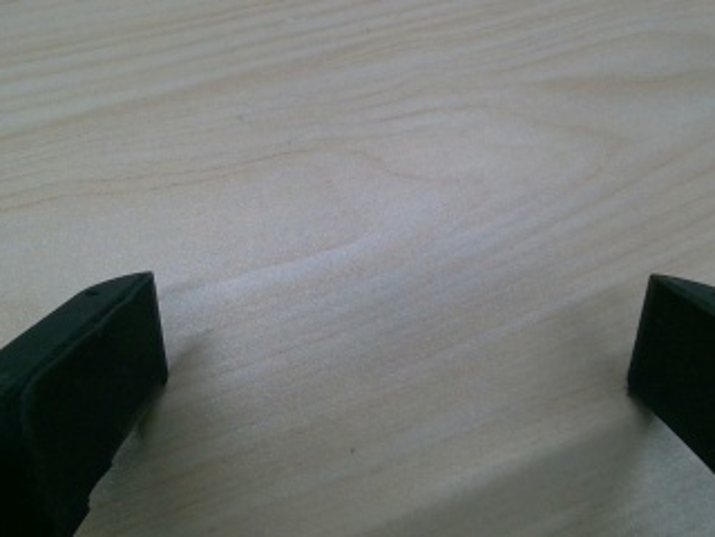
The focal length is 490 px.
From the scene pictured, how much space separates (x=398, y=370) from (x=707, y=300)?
0.179 ft

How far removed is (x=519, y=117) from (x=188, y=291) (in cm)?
9.5

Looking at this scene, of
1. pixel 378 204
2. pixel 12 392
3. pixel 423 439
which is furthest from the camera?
pixel 378 204

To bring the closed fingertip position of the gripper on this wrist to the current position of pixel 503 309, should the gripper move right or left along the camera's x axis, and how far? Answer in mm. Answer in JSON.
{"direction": "right", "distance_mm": 23}

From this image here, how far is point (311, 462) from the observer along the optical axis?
9.3 cm

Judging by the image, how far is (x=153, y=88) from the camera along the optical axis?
13.4 centimetres

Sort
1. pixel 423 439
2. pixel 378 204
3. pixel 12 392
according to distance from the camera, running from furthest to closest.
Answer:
pixel 378 204
pixel 423 439
pixel 12 392

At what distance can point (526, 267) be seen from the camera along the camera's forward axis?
111mm

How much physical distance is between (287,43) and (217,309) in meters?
0.084

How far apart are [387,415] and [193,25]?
0.126 metres

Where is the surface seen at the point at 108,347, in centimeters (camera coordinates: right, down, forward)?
(-3.8, 1.2, 7.3)

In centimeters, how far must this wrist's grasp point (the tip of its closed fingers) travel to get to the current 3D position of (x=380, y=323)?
1.0

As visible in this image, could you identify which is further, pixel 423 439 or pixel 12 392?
pixel 423 439

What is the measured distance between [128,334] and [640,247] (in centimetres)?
11.0

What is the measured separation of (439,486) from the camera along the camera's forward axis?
3.58 inches

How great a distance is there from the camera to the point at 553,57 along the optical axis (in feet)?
0.457

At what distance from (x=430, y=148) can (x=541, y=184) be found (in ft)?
0.096

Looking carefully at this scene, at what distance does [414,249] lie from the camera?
0.370 ft

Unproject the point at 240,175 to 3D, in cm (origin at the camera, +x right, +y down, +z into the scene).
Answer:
(-2.9, -2.3, 12.2)

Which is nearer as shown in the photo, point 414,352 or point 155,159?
point 414,352

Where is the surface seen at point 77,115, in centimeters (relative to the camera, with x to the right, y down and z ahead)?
(-7.6, -4.2, 13.0)

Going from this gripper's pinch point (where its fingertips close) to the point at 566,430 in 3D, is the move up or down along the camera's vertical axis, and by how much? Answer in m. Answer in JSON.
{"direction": "down", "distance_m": 0.024}

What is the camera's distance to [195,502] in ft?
0.295

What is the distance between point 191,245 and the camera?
113 millimetres

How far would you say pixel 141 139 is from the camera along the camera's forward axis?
0.415 ft

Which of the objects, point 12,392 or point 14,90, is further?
point 14,90

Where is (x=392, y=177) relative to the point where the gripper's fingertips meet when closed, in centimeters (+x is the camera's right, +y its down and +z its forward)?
(0.0, -3.0, 0.8)
